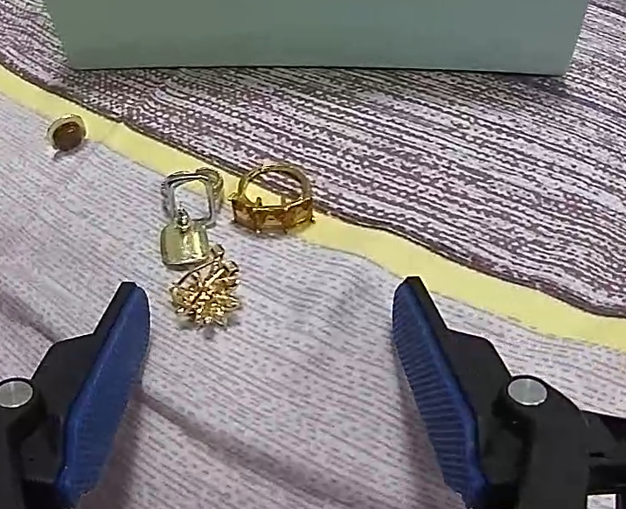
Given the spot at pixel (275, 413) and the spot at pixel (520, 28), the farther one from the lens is the spot at pixel (520, 28).
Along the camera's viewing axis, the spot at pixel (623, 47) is 19.4 cm out.
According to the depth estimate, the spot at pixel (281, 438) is 11.7 cm from the camera.
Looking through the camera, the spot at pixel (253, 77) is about 18.6 cm away.
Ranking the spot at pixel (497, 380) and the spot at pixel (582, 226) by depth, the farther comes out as the spot at pixel (582, 226).
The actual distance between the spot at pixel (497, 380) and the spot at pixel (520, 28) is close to 13.1 cm.
